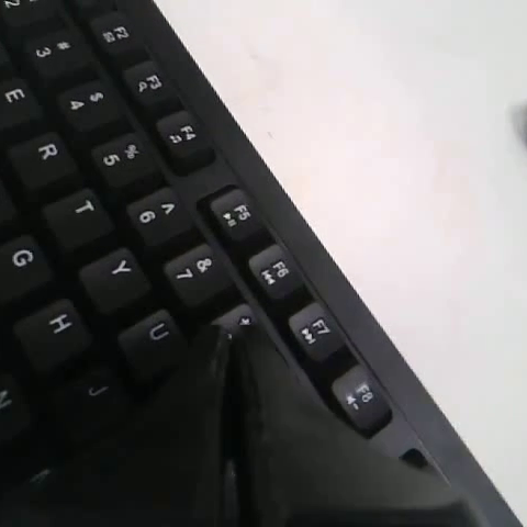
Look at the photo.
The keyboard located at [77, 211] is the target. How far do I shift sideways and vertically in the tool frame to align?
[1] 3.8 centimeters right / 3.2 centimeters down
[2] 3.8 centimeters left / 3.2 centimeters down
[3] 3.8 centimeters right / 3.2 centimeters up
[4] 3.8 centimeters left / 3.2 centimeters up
4
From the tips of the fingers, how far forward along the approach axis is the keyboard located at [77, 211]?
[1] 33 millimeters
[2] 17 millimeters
1
